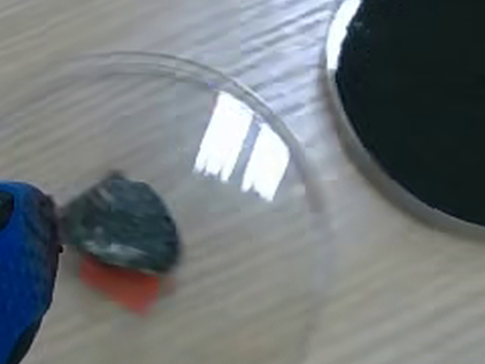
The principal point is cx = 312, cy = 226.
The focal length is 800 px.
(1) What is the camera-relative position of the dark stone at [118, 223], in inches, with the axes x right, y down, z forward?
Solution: (-1.7, 0.0, 6.9)
